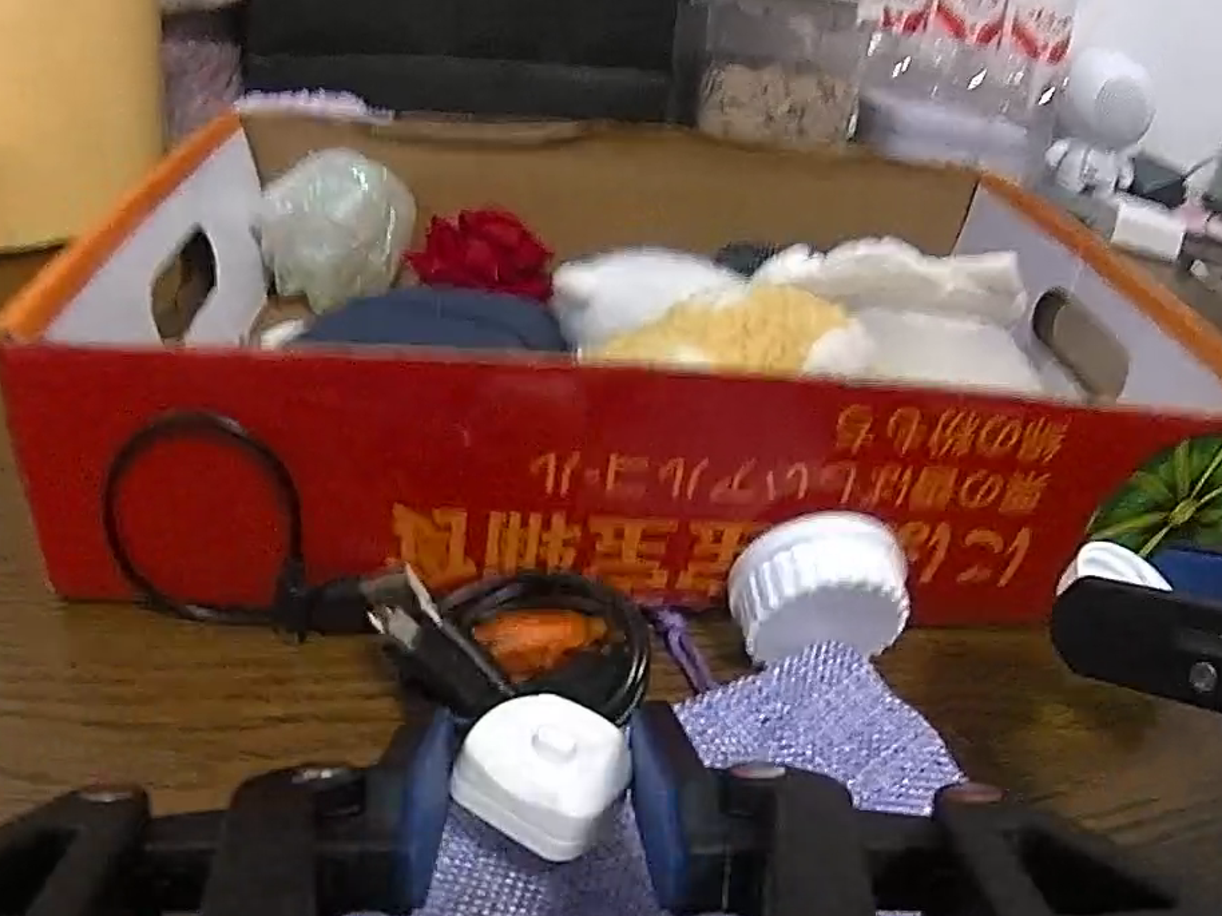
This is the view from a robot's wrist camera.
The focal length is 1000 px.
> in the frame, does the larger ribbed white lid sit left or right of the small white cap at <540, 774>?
right
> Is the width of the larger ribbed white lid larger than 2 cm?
Yes.
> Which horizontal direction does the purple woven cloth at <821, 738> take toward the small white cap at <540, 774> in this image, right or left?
left
